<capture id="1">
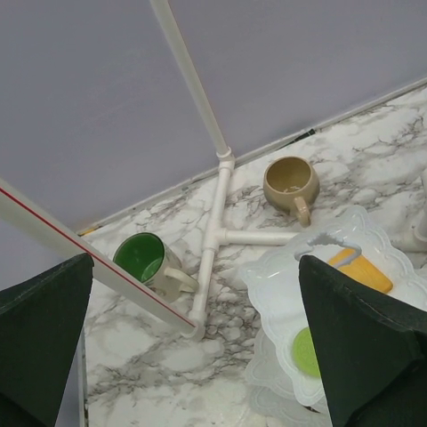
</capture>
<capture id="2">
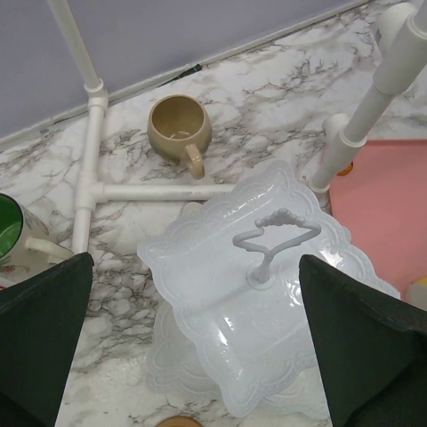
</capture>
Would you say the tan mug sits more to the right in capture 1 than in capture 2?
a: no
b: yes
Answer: b
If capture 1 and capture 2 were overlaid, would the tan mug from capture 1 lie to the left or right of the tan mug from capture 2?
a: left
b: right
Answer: b
